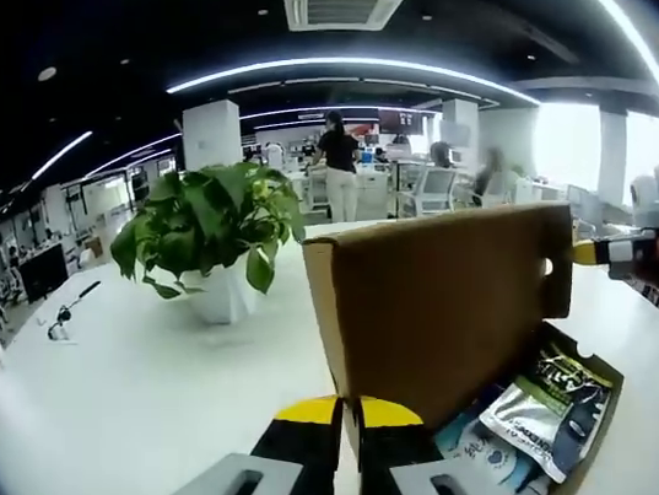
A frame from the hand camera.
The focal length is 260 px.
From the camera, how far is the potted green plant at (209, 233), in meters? Around 0.309m
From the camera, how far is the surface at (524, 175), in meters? Around 3.317m
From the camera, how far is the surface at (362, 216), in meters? Around 3.028m
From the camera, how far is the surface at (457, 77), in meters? Around 3.596m
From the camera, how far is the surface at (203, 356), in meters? Around 0.370m
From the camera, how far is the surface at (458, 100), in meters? Around 4.398m
